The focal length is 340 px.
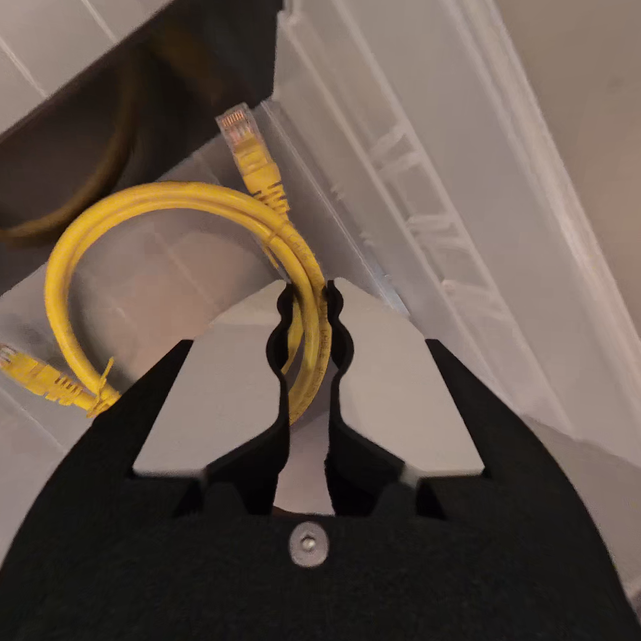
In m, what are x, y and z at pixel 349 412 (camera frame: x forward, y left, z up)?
(0.074, -0.006, -0.020)

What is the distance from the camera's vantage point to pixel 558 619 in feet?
0.14

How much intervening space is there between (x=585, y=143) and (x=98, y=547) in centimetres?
21.8

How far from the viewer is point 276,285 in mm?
118

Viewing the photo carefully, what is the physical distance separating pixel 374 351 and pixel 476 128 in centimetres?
5.4

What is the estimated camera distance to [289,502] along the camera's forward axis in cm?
18.9

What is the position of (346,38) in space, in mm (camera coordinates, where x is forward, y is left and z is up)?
(71, -6, 61)

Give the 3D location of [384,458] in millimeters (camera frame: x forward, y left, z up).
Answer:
(66, -12, -26)

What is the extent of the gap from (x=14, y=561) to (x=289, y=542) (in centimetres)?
4.1

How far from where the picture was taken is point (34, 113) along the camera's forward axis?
0.217ft

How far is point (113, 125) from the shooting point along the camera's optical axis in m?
0.09

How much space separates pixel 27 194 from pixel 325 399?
0.460ft

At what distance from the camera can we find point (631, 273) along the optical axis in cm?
17.3

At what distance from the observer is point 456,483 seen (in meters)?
0.06

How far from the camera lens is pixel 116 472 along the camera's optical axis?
0.205 ft

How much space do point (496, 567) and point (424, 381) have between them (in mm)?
39

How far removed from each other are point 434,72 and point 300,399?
11.8 centimetres

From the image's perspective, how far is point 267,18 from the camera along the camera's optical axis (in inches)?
3.37
